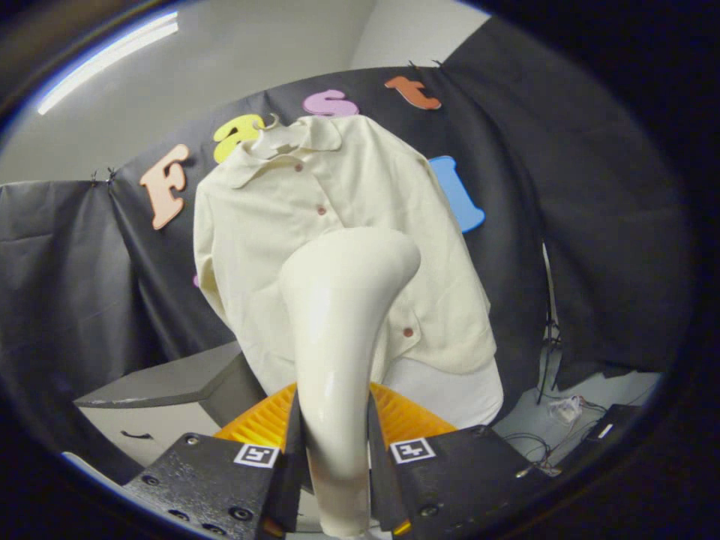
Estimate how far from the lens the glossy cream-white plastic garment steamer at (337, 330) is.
It's 11.4 cm away.
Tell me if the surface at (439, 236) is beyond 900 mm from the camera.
No
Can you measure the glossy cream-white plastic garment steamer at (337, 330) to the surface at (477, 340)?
About 35.2 cm.
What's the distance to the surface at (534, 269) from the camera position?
That's 78.8 cm.
